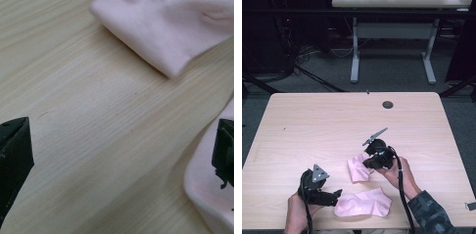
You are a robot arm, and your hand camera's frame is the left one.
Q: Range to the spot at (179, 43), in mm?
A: 162 millimeters
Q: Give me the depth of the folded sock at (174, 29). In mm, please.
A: 162 millimeters
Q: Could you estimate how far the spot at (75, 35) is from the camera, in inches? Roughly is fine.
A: 7 inches
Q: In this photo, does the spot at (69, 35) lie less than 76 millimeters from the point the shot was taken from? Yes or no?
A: No
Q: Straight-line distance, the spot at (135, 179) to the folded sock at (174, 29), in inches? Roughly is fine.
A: 4 inches
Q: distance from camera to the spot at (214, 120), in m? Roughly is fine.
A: 0.15 meters
